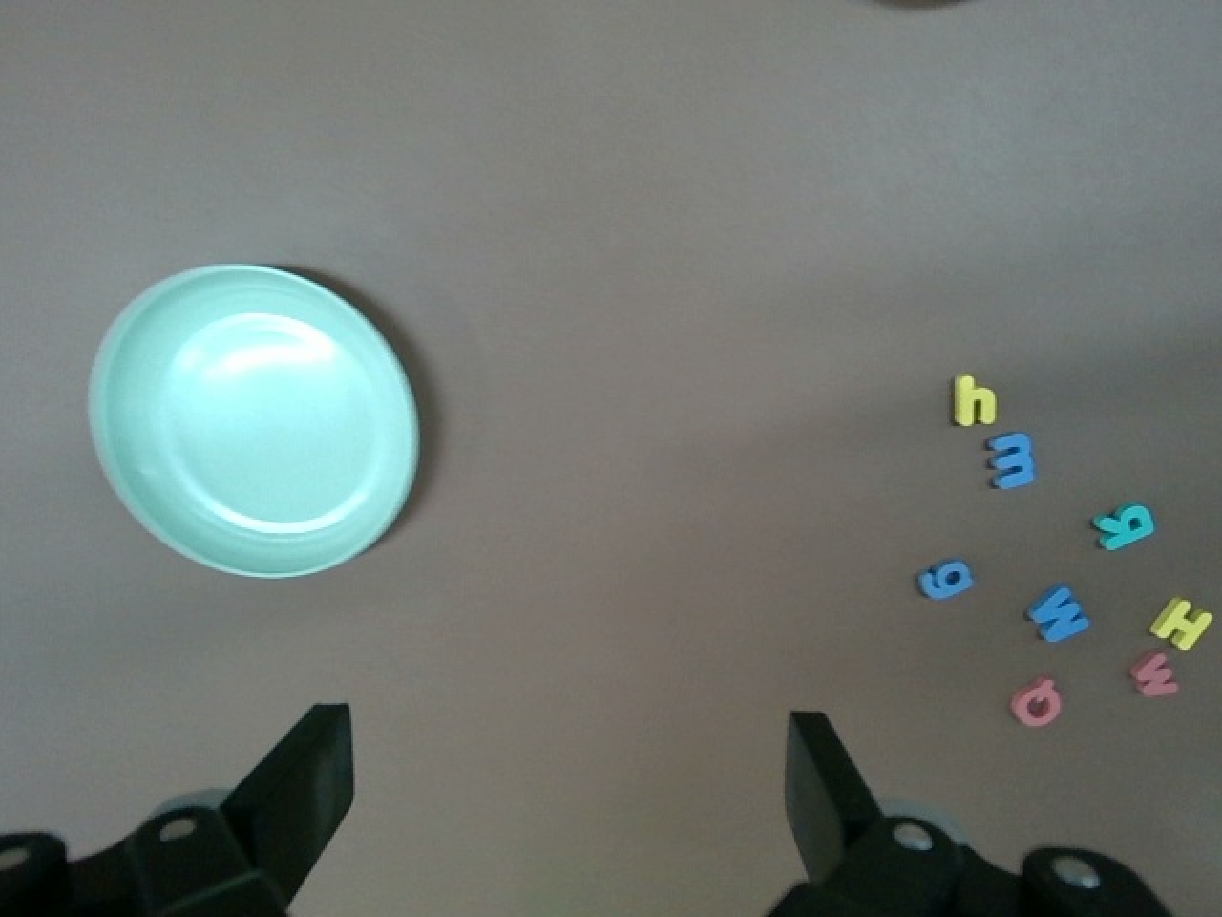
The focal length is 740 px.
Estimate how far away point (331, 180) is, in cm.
45.0
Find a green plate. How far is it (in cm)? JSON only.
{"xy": [256, 428], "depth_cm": 48.1}
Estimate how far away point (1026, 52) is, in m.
0.44
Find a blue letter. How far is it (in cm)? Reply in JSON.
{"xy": [1016, 467], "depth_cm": 50.2}
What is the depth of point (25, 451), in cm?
48.6
